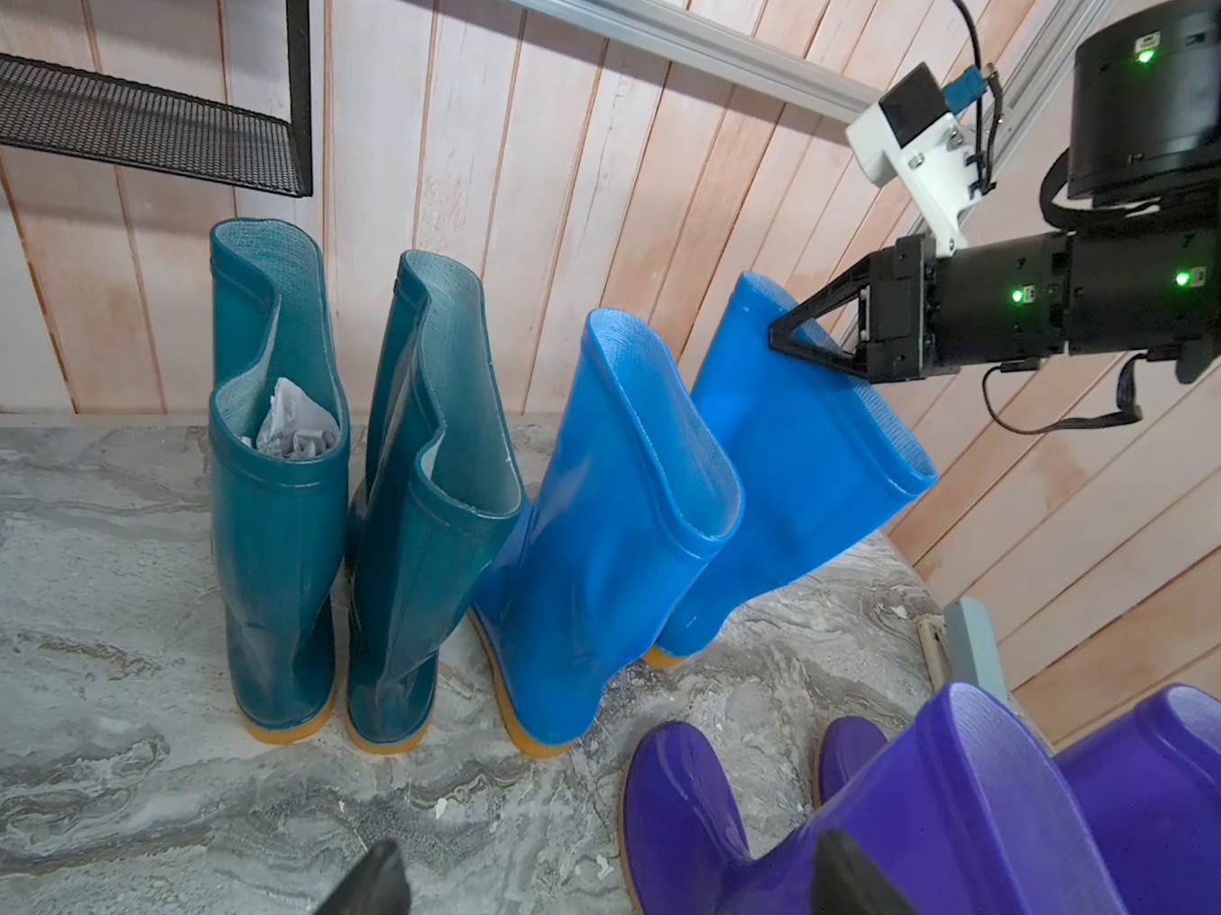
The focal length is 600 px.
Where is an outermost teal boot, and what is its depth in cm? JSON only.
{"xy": [275, 497], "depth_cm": 22.4}
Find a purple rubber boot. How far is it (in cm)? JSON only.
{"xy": [957, 807], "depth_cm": 21.5}
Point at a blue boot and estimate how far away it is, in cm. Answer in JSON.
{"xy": [628, 519], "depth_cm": 29.7}
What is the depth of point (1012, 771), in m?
0.226
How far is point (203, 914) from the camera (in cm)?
33.1
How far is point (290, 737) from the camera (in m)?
0.390
